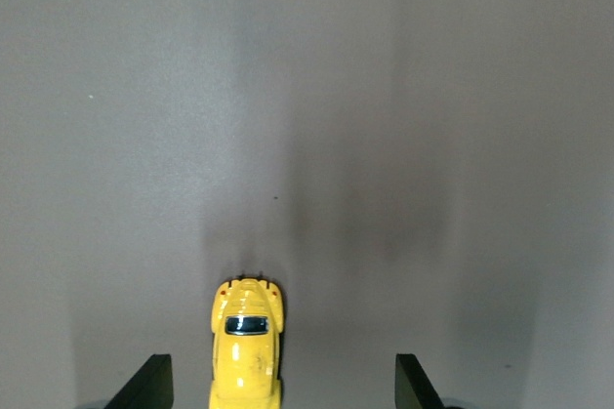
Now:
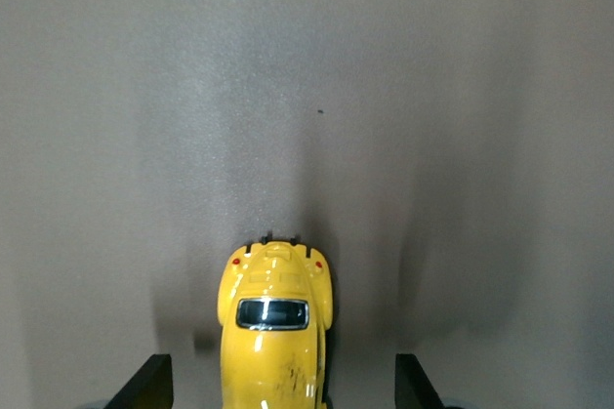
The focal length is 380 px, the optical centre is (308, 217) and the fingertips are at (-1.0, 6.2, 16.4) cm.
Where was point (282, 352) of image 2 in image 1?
[252, 348]
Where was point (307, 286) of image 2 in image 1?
[267, 307]
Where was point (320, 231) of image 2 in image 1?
[276, 270]
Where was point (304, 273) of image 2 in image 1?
[265, 299]
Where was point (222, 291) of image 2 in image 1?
[214, 311]
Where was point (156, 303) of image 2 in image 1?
[165, 317]
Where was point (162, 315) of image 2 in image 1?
[169, 326]
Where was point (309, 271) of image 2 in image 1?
[269, 298]
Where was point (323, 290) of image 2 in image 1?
[277, 309]
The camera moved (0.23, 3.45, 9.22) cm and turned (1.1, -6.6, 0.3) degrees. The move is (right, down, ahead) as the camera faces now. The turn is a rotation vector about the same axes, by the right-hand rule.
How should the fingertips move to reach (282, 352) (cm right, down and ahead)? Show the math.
Match in image 1: (252, 348)
Lens distortion: small, but there's too little parallax to triangulate reliably
Depth ~ 13.3 cm
Right of the camera = (x - centre x) * depth / focal length = (282 - 308) * 13.3 / 380 = -0.9 cm
Down from the camera = (y - centre y) * depth / focal length = (352 - 217) * 13.3 / 380 = 4.7 cm
From the fingertips = (right, down, depth) - fingertips = (-0.9, 4.7, 13.3) - (-1.0, 6.2, 16.4) = (0.1, -1.5, -3.1) cm
Between the fingers? maybe
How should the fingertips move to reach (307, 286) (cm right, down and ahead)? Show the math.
Match in image 1: (267, 307)
Lens distortion: small
Without the rotation = (267, 307) rotated by (-1.1, 6.6, -0.3) degrees = (311, 314)
Parallax in y = 314 - 286 = 28 px
Pixels from centre = 314 - 217 = 97 px
Depth = (focal length * move down - pixels from centre * move ahead) / parallax = (380 * 3.45 - 97 * 9.22) / 28 = (1311 - 894.34) / 28 = 416.66 / 28 = 14.9 cm
Right of the camera = (x - centre x) * depth / focal length = (307 - 308) * 14.9 / 380 = 0.0 cm
Down from the camera = (y - centre y) * depth / focal length = (286 - 217) * 14.9 / 380 = 2.7 cm
From the fingertips = (right, down, depth) - fingertips = (0.0, 2.7, 14.9) - (-1.0, 6.2, 16.4) = (1.0, -3.5, -1.5) cm
Between the fingers? no
